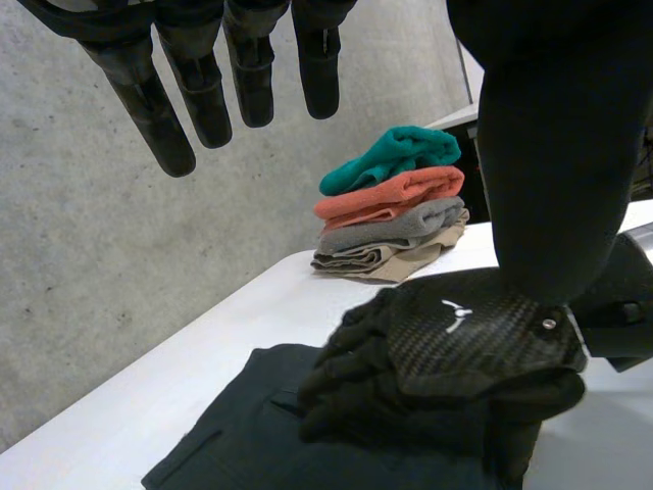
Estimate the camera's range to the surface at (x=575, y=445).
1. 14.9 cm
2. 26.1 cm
2. 26.1 cm
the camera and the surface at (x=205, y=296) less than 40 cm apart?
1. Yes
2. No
2. No
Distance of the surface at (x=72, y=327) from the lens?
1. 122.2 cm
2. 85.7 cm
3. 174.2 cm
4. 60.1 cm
4. 60.1 cm
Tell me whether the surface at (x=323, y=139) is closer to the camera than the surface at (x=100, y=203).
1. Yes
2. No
2. No
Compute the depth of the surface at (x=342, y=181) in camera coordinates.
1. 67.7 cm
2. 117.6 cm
1. 67.7 cm
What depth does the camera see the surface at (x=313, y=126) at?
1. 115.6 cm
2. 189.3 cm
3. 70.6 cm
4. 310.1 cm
1. 115.6 cm
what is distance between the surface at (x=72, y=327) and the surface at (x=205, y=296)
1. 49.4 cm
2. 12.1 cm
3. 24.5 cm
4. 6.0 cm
3. 24.5 cm
